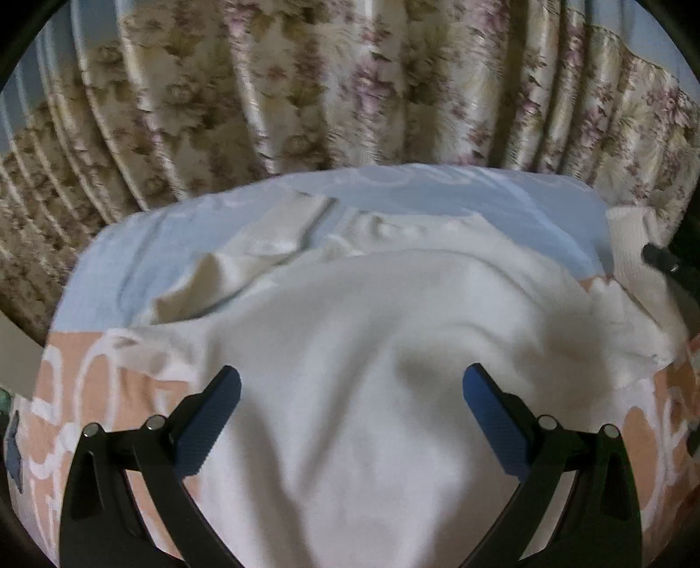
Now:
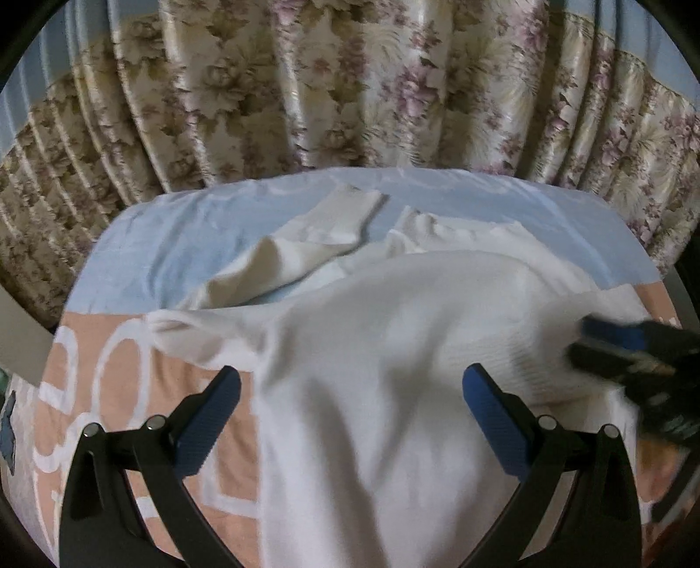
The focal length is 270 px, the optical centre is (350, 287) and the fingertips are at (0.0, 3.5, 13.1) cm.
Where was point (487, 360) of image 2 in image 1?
[429, 362]
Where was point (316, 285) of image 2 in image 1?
[243, 297]
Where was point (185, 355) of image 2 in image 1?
[141, 368]
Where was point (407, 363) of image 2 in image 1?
[333, 371]
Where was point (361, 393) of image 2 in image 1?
[284, 402]
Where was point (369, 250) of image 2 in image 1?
[306, 257]
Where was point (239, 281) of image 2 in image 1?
[184, 297]
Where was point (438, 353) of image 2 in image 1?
[367, 359]
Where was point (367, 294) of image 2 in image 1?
[288, 303]
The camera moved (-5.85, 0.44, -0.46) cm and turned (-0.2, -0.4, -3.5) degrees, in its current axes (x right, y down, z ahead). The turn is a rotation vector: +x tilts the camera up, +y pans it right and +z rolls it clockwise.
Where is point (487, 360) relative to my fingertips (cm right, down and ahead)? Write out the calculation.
Match in image 1: (429, 362)
Lens distortion: too large to triangulate
Depth by eye ~ 19.1 cm
Right of the camera ~ 11.0 cm
Down from the camera ~ 5.9 cm
Offset = (right, down, depth) - fingertips = (11.0, 5.9, 19.1) - (0.0, 3.5, 13.1) = (11.0, 2.4, 6.0) cm
Would the fingertips close on that exact spot? no
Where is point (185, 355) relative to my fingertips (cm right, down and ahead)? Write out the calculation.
Match in image 1: (141, 368)
Lens distortion: too large to triangulate
Depth by eye ~ 18.9 cm
Right of the camera ~ -13.7 cm
Down from the camera ~ 5.7 cm
Offset = (right, down, depth) - fingertips = (-13.7, 5.7, 18.9) - (0.0, 3.5, 13.1) = (-13.7, 2.2, 5.8) cm
Would the fingertips close on that exact spot? no
